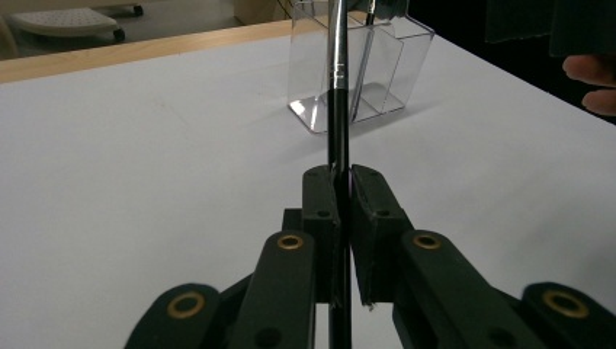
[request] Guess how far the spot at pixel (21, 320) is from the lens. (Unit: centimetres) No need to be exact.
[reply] 17
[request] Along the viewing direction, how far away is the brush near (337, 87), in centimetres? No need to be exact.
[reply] 9
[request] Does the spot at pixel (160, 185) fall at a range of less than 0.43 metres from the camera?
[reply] yes
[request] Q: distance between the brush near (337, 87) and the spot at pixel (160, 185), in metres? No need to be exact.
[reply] 0.20
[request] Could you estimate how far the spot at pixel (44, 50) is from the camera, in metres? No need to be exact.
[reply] 1.45
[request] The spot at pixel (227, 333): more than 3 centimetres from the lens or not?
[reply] yes
